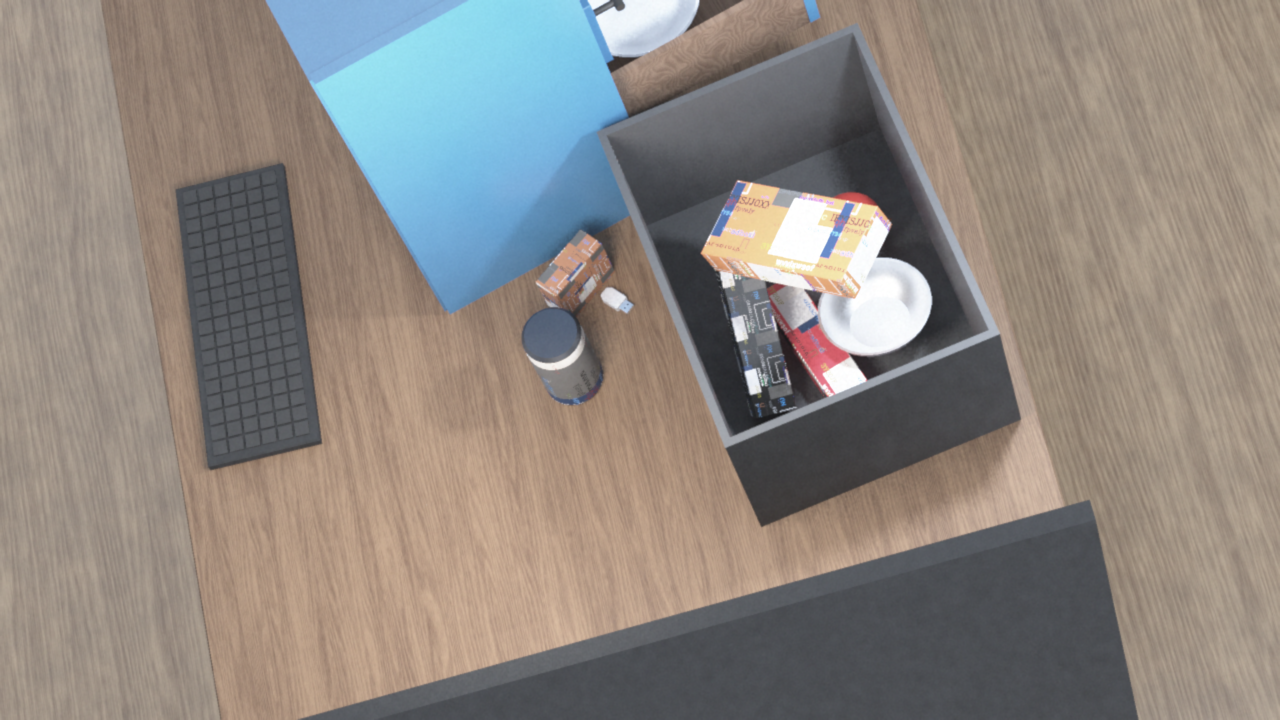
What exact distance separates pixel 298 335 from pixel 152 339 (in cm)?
120.0

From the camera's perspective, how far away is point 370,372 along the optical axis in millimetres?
3832

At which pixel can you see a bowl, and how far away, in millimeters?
(878, 310), 3707 millimeters

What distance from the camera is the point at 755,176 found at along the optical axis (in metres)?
3.824

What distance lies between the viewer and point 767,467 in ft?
11.610

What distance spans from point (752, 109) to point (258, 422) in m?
0.654

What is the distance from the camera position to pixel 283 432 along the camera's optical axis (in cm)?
380.3

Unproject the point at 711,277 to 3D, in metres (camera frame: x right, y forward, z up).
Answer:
(0.079, 3.792, 0.091)

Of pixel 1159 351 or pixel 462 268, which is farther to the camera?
pixel 1159 351

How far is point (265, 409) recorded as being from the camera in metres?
3.819

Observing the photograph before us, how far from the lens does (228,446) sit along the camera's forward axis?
381.3cm

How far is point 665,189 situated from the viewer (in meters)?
3.781

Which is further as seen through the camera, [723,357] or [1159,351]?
[1159,351]

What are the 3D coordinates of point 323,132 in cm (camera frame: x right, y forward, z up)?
(-36.7, 397.3, 26.4)

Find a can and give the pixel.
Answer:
(562, 356)

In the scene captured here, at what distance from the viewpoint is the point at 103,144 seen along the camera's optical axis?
516.4 centimetres

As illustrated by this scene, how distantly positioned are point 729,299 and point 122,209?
67.02 inches

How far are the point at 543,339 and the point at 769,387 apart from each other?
0.810 ft

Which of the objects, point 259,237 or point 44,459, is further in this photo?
point 44,459
